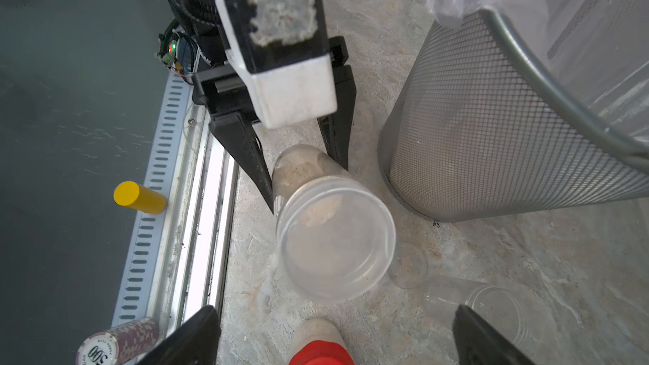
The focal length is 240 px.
forward fingertip travel left to the lid at x=324, y=360: 6.5 centimeters
the lid at x=324, y=360 L-R distance from jaws: 0.7 centimeters left
the yellow cylinder L/R of the jaws: left
depth reading for the yellow cylinder: 30.2 centimeters
Up/down (gripper camera) from the tool axis to the lid at x=324, y=360: down
